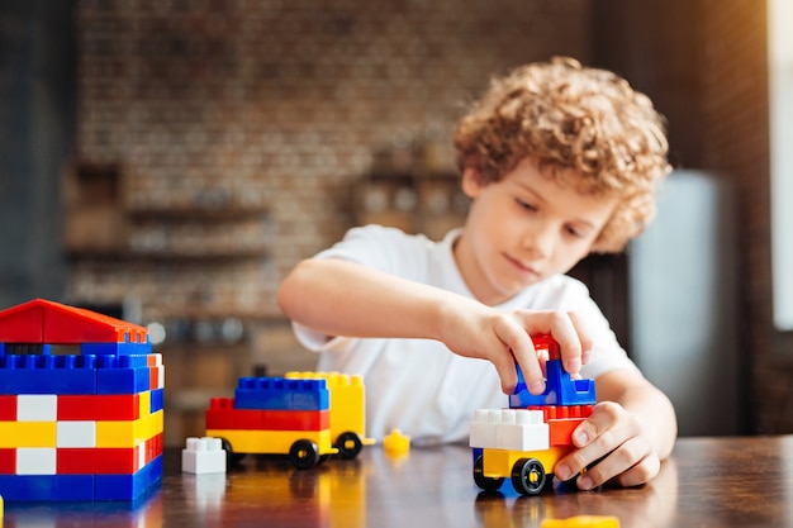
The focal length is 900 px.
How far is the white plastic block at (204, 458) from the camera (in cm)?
90.8
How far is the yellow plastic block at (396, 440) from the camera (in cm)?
115.1
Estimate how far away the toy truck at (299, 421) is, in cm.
99.6
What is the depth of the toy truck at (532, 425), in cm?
80.0
